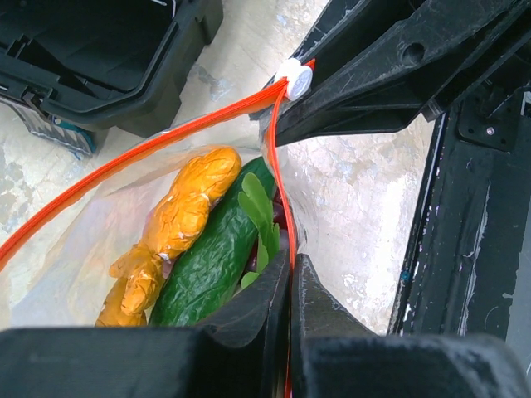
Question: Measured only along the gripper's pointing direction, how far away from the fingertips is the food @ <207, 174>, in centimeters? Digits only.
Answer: 6.5

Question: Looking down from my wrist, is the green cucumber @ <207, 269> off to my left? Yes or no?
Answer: Yes.

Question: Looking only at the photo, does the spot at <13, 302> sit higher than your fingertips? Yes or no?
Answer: No.

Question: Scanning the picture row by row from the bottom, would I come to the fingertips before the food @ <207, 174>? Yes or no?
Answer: Yes.

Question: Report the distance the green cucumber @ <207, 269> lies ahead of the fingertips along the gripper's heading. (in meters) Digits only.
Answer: 0.020

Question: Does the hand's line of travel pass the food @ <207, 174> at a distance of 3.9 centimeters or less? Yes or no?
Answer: No.

